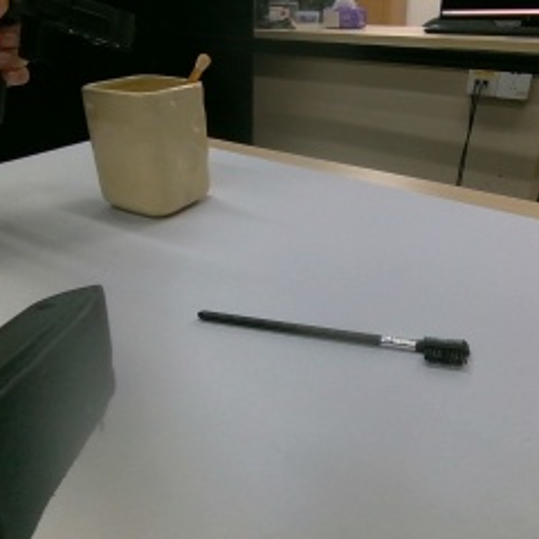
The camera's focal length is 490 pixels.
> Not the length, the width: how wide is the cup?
10 centimetres.
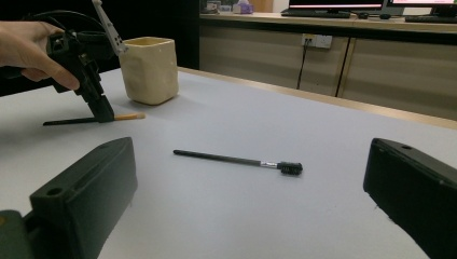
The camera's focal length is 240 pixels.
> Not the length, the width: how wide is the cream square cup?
10 centimetres.
